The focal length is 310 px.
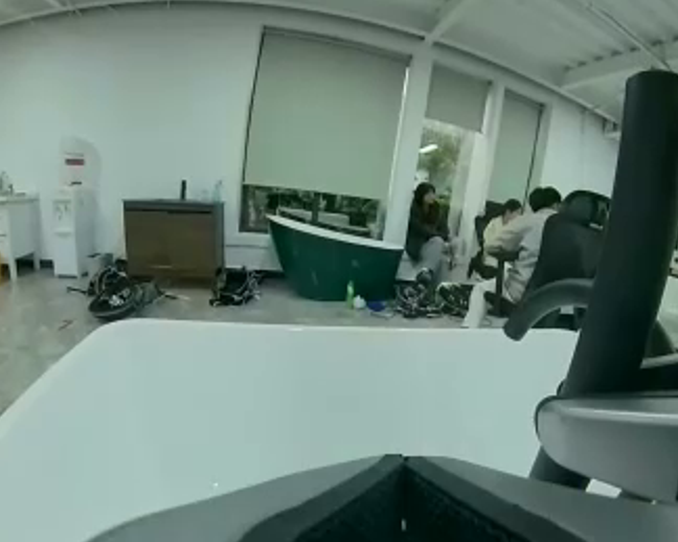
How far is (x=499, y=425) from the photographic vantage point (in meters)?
0.784

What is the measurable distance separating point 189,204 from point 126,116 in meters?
1.240

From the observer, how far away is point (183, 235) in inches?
97.96

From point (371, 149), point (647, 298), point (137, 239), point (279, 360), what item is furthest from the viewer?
point (371, 149)

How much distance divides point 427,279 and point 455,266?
0.730 metres

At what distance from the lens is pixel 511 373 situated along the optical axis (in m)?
0.812

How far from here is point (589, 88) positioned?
9.022ft

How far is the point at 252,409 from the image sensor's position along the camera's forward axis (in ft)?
2.339

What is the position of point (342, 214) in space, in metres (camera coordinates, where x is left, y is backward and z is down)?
(-0.027, -3.322, -0.593)

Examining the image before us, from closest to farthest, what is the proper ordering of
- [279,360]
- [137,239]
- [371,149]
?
[279,360]
[137,239]
[371,149]

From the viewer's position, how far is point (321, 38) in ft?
9.169

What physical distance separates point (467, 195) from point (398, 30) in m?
1.918

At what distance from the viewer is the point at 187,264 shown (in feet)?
8.404

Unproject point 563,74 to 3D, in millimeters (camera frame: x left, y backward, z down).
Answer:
(-2405, -2739, -2319)

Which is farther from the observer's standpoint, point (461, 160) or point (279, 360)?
point (461, 160)

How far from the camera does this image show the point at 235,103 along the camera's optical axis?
2799 mm

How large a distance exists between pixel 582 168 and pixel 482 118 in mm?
1614

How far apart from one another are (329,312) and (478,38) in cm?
305.7

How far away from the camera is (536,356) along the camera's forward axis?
2.739 ft

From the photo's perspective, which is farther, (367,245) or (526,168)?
(526,168)

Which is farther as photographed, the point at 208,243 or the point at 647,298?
the point at 208,243

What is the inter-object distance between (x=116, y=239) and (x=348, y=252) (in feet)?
7.408

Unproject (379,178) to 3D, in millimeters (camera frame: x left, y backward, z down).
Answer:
(-408, -3257, -970)
